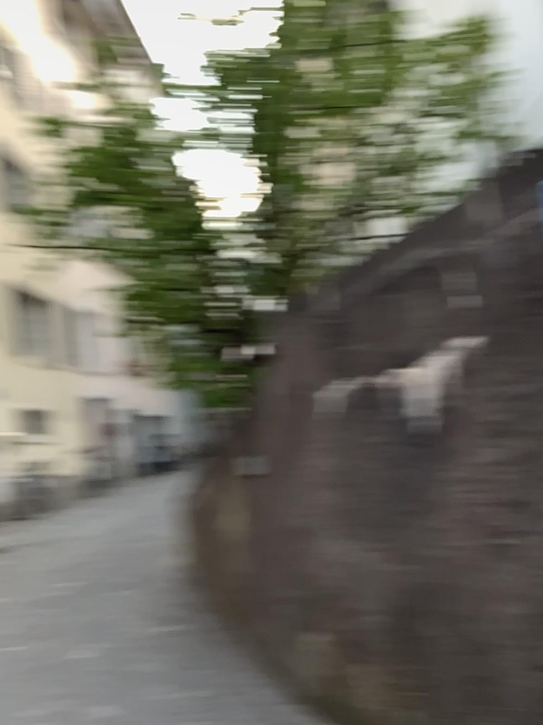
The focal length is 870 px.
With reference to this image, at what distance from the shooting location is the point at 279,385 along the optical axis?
4.54 metres

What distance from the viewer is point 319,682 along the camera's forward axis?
4.13 meters

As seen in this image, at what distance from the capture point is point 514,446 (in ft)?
9.80

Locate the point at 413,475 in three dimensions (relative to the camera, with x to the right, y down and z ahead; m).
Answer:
(0.58, 0.46, 3.51)

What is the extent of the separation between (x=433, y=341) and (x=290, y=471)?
50.6 inches

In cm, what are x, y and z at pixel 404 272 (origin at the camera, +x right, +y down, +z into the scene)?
(55, -37, 360)

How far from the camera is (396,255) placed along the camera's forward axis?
3.65m

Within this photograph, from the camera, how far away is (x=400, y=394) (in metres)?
3.61

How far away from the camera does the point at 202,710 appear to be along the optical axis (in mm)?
4519

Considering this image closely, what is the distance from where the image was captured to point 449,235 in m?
3.34

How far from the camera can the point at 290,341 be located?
14.6 ft

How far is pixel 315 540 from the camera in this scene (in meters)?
4.19

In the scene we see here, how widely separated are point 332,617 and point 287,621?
1.73ft

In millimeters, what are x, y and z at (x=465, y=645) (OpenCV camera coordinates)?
(721, 1049, 3154)
